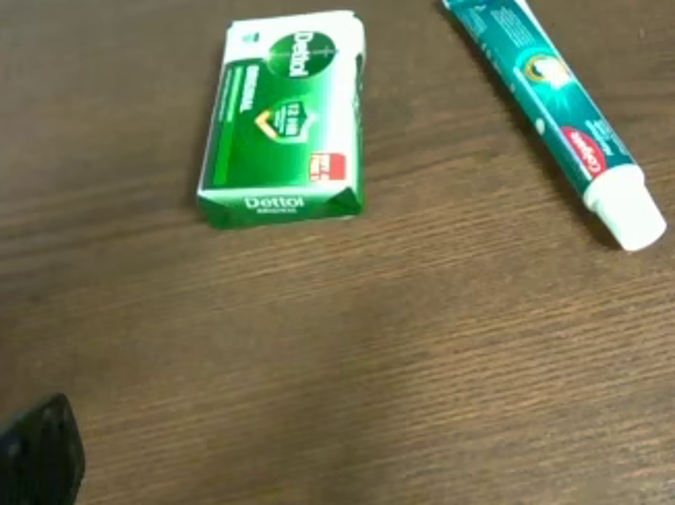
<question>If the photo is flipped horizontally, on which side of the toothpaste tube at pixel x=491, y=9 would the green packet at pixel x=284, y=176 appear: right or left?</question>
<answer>right</answer>
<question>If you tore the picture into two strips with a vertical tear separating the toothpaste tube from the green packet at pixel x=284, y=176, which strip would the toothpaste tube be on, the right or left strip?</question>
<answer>right</answer>
